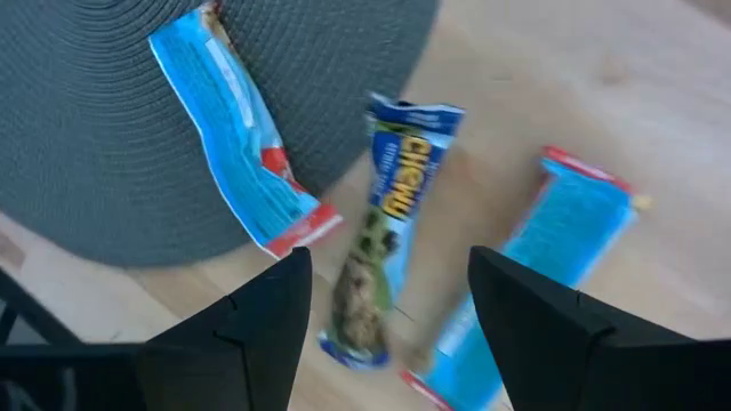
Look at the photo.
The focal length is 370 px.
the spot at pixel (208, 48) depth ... 17cm.
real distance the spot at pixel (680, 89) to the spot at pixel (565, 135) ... 4cm.
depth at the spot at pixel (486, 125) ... 16cm.
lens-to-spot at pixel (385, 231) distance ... 16cm.
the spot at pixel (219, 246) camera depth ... 20cm.
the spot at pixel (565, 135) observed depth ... 15cm.
